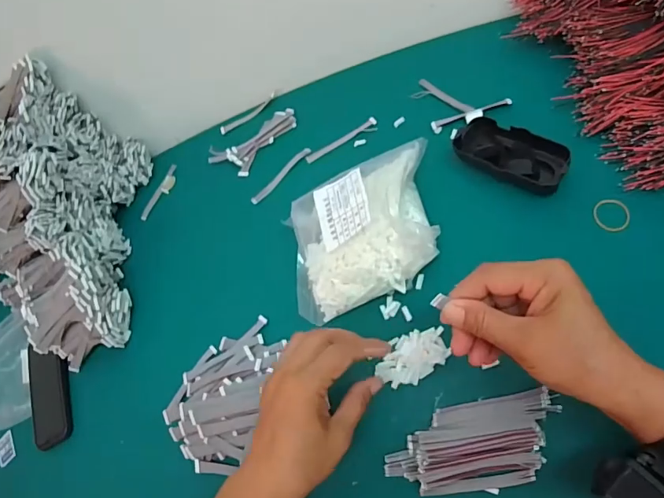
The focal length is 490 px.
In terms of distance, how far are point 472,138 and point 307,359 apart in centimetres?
26.5

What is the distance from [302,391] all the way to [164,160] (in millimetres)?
477

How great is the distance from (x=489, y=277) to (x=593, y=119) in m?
0.25

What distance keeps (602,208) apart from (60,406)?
0.63 meters

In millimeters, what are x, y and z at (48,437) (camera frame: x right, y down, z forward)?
(-362, 221, 493)

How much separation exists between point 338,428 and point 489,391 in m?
0.12

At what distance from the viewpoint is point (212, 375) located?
426 mm

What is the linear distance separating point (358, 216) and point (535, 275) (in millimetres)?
173

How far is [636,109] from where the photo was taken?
0.37 meters

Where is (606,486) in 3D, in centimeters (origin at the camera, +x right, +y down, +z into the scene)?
(15.8, 13.9, 22.5)

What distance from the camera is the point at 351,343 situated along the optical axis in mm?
340

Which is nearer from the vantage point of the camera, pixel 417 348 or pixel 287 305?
pixel 417 348

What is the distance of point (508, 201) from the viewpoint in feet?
1.38

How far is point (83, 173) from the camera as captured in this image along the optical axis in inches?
22.05

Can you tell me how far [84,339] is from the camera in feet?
1.66

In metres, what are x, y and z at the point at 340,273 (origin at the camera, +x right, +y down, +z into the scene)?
(0.007, 0.021, 0.411)

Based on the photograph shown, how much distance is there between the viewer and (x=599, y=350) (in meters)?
0.23

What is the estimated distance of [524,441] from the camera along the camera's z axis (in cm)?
30.6

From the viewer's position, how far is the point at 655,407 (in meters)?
0.22
